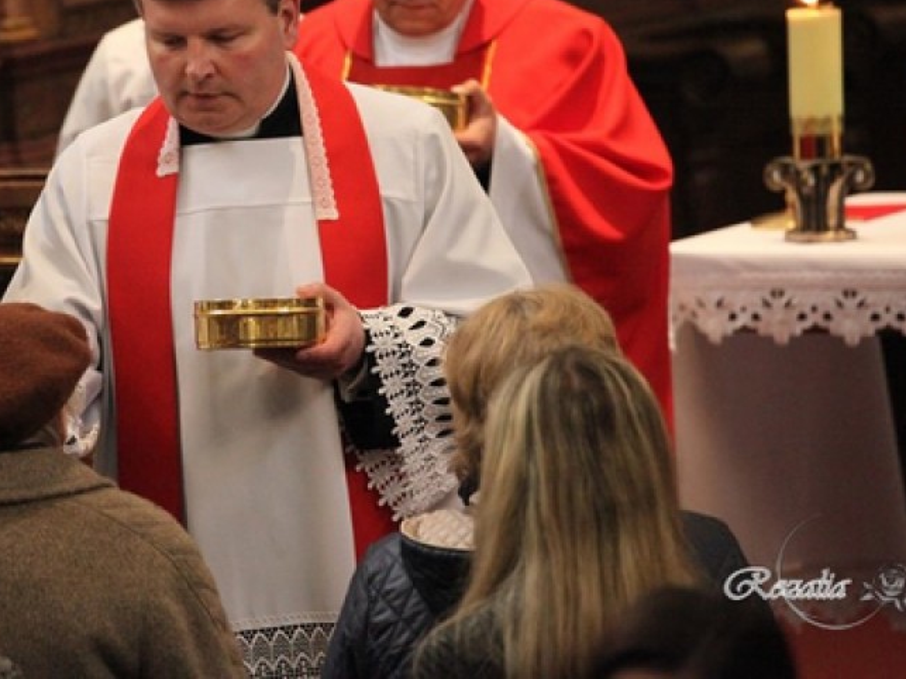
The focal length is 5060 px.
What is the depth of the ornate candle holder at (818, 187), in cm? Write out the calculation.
Opposite edges: (816, 119), (816, 242)
True span ≈ 25.7 cm
Apparent span = 242 − 119 = 123 px
Depth = focal length × true span / apparent span = 5060 × 25.7 / 123 = 1057.3 cm
